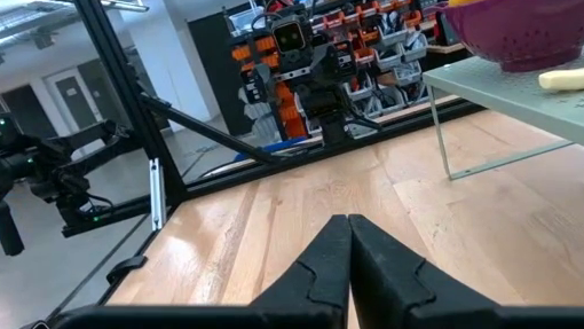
[request] Does the gap between the lens and the spot at (x=425, y=93) exceed 4.4 feet?
[reply] Yes
[request] I'm trying to figure out if the spot at (x=321, y=183) or the spot at (x=375, y=106) is closer to the camera. Which?
[reply] spot at (x=321, y=183)
[request] I'd like to know how much farther the spot at (x=432, y=63) is than the spot at (x=436, y=197) from where the camera is. In feet, please. Leave out the unit.
[reply] 6.3
[request] Would you say the spot at (x=467, y=30) sits under 0.54 feet away from the camera?
[reply] No
